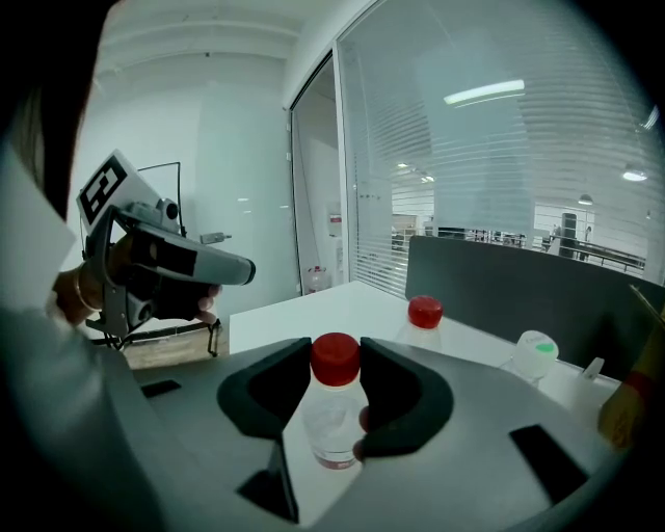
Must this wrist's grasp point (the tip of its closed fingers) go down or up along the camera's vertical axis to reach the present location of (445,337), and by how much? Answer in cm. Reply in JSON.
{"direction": "down", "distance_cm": 15.4}

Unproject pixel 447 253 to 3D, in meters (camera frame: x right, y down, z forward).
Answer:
(0.329, -0.022, 0.397)

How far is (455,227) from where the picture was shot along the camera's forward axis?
0.421 m

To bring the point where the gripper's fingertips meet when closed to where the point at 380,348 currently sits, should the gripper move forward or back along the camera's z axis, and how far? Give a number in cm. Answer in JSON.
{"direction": "back", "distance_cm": 2.3}

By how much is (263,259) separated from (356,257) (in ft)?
3.403

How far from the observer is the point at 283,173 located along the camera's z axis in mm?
1431

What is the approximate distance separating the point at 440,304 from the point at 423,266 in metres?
0.392

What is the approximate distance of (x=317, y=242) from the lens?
2.029 m

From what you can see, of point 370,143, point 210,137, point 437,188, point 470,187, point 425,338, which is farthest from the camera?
point 210,137

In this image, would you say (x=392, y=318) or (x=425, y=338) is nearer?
(x=425, y=338)

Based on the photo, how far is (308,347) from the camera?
0.095 meters

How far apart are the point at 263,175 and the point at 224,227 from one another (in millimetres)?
608

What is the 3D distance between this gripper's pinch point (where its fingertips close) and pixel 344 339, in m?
0.016

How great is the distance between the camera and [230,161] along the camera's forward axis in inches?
43.82

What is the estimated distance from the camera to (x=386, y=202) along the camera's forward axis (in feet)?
2.058

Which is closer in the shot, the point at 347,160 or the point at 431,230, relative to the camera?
the point at 431,230

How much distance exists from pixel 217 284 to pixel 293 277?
5.342ft

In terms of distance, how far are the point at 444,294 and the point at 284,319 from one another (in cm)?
51.7

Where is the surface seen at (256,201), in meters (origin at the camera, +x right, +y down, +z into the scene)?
(-0.731, -0.559, 1.330)

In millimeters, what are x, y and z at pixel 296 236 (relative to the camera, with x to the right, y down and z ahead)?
(-397, -258, 1625)

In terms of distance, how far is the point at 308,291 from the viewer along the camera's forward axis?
2007 millimetres

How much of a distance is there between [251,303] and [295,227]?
2.994 ft

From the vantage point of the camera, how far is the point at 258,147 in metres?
1.227

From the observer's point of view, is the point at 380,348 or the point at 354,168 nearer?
the point at 380,348

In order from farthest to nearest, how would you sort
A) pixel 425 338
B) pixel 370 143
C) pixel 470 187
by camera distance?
pixel 370 143 → pixel 470 187 → pixel 425 338

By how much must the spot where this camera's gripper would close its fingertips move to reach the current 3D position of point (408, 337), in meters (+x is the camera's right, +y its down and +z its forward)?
(0.079, 0.021, 0.028)

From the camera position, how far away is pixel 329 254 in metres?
2.111
